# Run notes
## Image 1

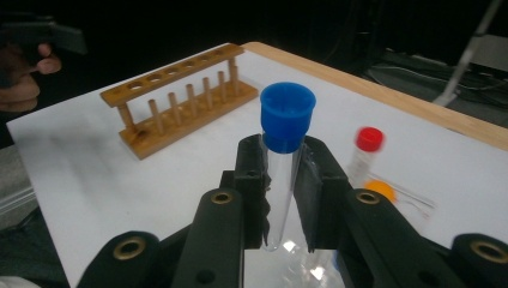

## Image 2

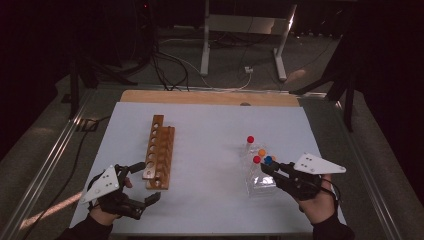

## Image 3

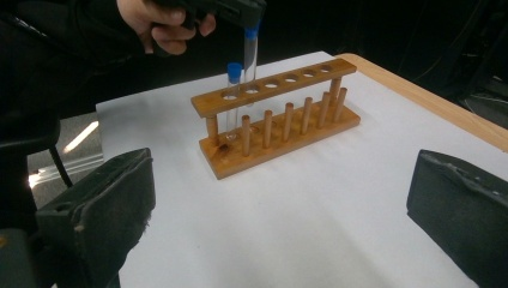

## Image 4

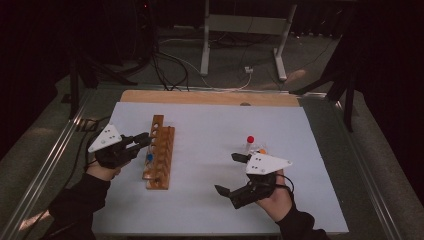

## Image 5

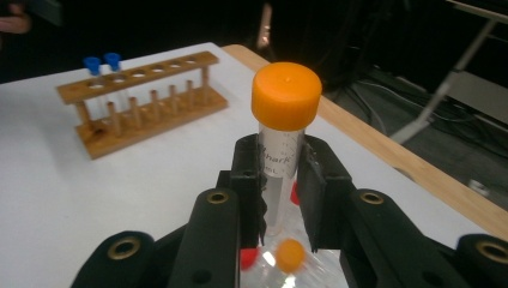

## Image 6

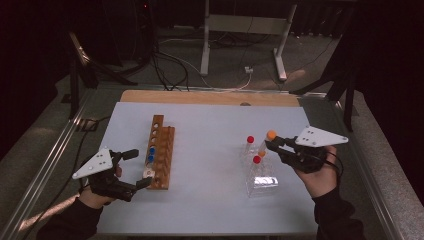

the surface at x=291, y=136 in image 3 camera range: 0.37 meters
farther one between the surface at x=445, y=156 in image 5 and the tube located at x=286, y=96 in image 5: the surface at x=445, y=156 in image 5
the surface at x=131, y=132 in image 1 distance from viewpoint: 0.39 meters
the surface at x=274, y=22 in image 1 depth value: 1.58 meters
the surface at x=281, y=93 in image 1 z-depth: 0.07 meters
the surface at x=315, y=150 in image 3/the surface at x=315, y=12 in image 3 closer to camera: the surface at x=315, y=150 in image 3
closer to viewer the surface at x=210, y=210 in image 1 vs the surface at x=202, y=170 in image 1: the surface at x=210, y=210 in image 1
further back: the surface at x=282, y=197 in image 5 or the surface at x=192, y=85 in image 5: the surface at x=192, y=85 in image 5
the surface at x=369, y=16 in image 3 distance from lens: 1.38 meters
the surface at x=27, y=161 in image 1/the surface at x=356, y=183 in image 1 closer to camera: the surface at x=356, y=183 in image 1
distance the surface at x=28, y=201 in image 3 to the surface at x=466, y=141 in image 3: 0.63 meters
